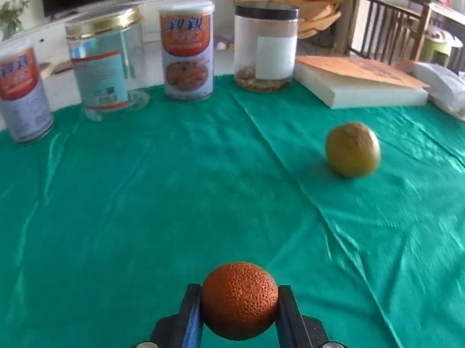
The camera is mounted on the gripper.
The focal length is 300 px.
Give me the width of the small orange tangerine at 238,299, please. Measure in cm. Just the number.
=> 2.8
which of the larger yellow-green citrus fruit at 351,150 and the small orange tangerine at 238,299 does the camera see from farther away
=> larger yellow-green citrus fruit
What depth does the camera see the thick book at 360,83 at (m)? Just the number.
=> 0.351
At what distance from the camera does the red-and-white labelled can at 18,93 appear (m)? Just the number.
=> 0.241
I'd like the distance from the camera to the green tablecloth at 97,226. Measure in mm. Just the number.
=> 210
